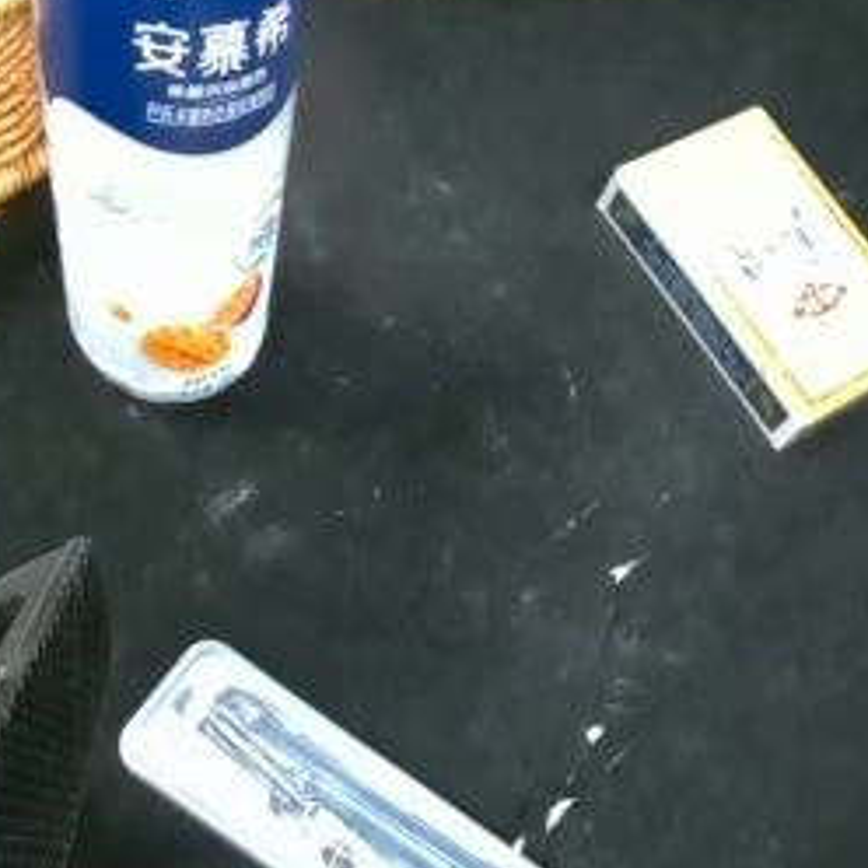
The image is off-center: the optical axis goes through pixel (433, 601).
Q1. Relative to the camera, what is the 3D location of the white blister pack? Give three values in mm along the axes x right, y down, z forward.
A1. (-47, 34, 263)

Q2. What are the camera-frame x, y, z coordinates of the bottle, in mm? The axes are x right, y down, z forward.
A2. (-43, -91, 185)

